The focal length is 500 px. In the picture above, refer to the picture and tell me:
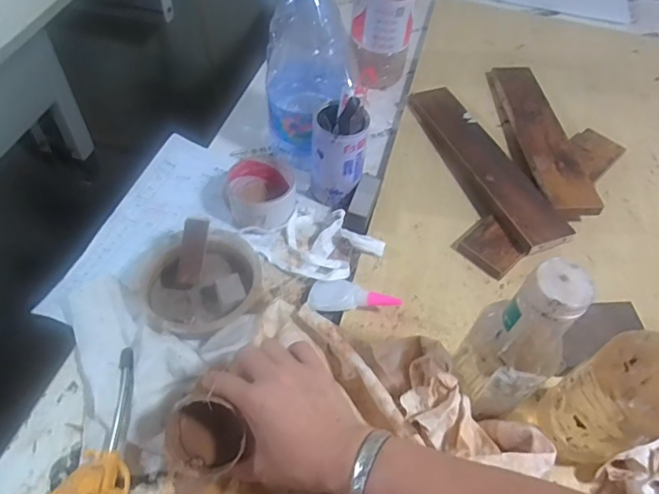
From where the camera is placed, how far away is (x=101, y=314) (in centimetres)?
51.1

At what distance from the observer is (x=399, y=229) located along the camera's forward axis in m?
0.597

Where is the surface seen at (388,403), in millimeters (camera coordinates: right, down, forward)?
(49, 131, 413)

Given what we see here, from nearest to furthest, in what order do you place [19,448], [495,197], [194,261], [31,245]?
[19,448] → [194,261] → [495,197] → [31,245]

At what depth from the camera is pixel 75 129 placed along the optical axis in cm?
162.7

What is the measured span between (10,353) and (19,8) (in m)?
1.013

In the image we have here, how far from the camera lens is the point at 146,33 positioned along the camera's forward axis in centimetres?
144.5

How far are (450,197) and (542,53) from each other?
40.8 cm

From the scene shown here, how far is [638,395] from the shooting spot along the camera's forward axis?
33.6cm

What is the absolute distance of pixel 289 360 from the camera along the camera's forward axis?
0.411 m

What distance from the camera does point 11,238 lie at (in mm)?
1555

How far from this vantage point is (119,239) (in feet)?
1.934

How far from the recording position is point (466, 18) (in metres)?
0.915

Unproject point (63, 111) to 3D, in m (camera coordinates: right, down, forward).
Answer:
(-0.836, -0.426, 1.557)

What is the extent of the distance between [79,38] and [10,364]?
96.6 centimetres

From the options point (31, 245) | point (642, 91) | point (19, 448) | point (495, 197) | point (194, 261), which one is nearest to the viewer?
point (19, 448)

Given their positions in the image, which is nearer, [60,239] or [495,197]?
[495,197]

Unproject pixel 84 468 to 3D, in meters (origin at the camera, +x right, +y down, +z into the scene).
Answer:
(-0.205, 0.185, 0.414)

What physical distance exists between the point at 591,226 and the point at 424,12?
22.09 inches

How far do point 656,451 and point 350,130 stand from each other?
1.373ft

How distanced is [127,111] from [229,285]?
4.415 feet

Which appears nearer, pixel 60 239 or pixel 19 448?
pixel 19 448

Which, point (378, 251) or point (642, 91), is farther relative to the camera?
point (642, 91)
